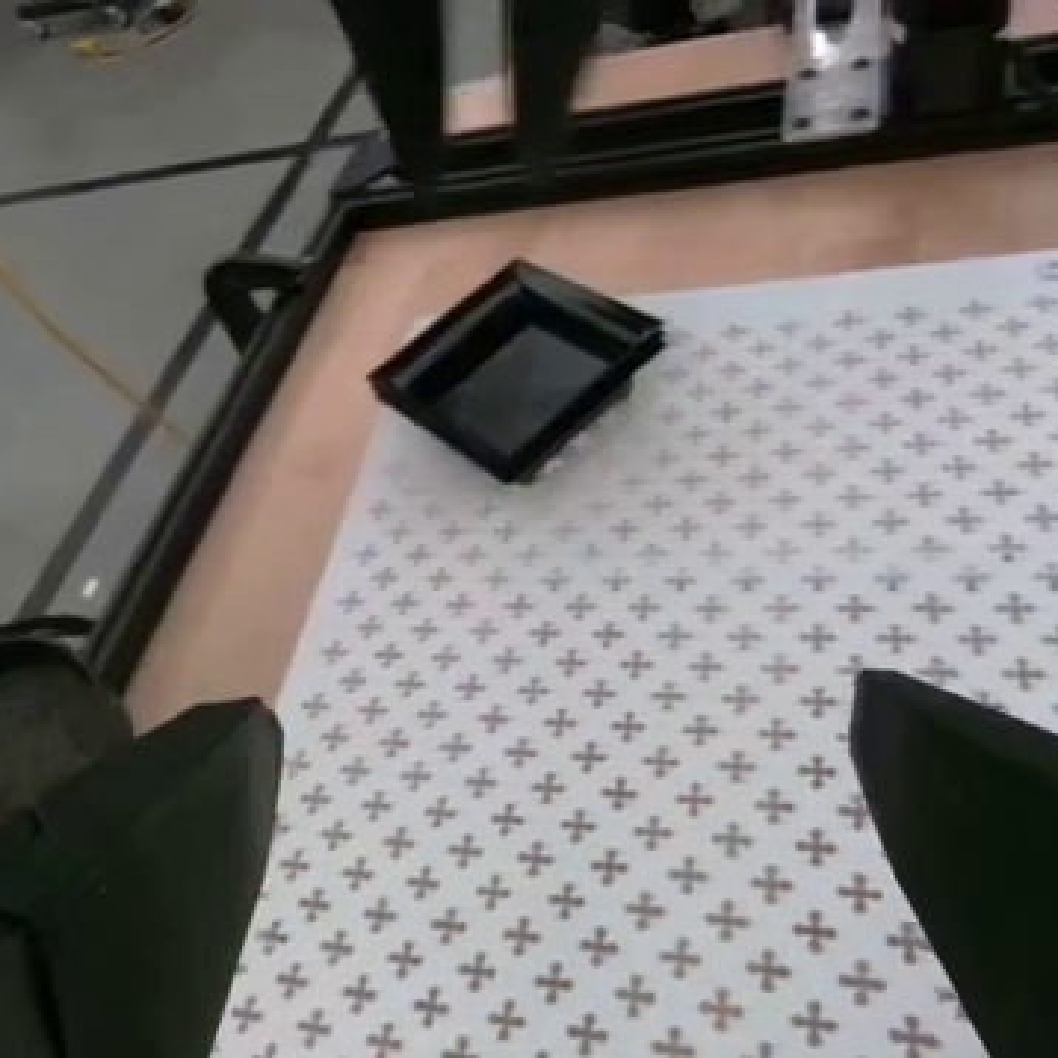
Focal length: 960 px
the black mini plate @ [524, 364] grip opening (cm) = 6.2
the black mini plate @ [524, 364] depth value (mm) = 277
